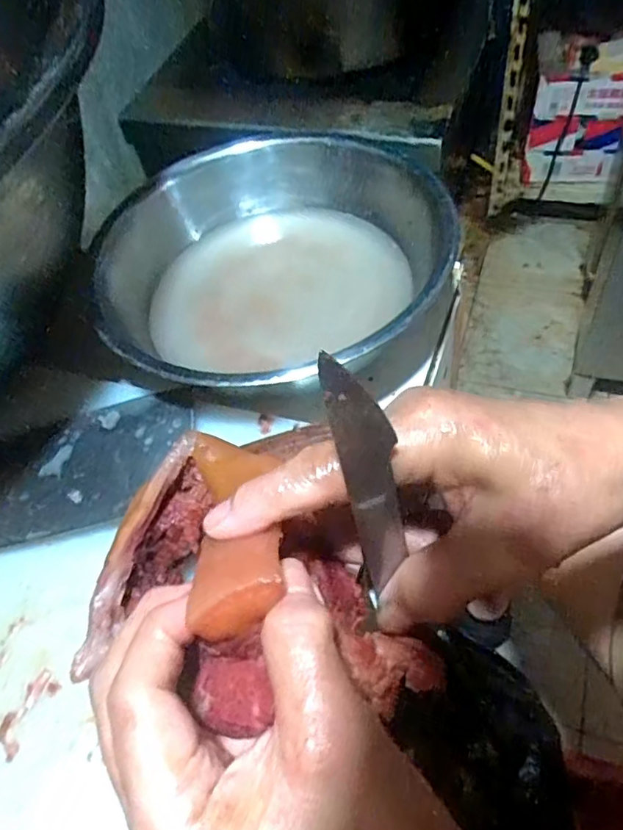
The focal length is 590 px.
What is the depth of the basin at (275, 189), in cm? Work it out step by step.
Edges: (94, 261), (455, 261)
Real span ~ 29.3 cm
Span in the image = 455 - 94 = 361 px
Distance from the camera = focal length * real span / span in the image = 590 * 29.3 / 361 = 47.9 cm
